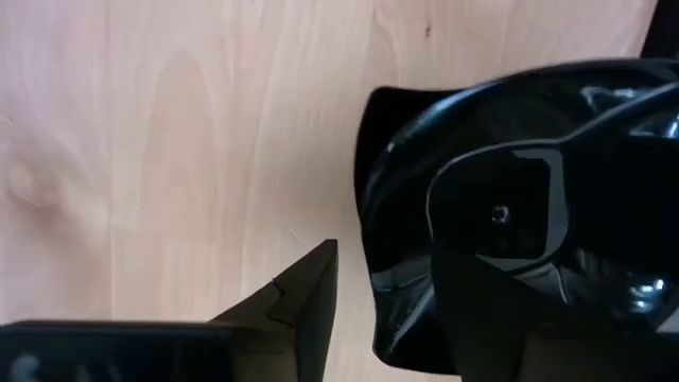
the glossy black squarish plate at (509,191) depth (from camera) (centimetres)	9.9
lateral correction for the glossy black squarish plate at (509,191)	right
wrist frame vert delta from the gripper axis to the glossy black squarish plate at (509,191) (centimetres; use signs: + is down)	-2.2
